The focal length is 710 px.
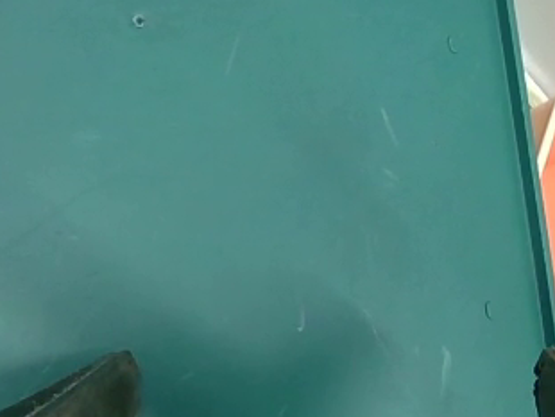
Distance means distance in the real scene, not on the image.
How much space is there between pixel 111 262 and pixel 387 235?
0.07 m

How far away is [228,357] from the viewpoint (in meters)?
0.16

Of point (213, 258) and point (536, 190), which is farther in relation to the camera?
point (536, 190)

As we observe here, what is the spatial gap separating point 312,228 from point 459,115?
6.0 cm

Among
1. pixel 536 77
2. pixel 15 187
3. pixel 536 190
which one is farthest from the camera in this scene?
pixel 536 77

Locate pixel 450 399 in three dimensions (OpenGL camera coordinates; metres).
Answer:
(0.047, -0.053, -0.186)

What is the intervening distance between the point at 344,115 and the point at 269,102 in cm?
2.1

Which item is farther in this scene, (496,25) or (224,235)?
(496,25)

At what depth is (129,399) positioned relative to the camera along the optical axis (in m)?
0.15

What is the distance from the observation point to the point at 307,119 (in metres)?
0.18

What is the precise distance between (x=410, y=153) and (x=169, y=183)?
6.9 centimetres

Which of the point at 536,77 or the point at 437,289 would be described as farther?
the point at 536,77

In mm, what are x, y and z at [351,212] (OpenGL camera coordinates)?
(20, -1, -184)

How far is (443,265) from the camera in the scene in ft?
0.63

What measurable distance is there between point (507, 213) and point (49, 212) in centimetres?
12.7

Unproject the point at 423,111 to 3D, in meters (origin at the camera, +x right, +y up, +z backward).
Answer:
(0.041, 0.027, -0.199)

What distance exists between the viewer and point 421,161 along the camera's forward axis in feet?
0.64

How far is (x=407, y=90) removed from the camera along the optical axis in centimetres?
19.8

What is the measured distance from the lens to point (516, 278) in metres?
0.20

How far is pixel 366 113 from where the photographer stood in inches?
7.53

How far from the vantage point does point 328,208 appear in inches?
7.14

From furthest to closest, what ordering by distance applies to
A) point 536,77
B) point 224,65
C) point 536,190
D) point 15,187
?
point 536,77, point 536,190, point 224,65, point 15,187
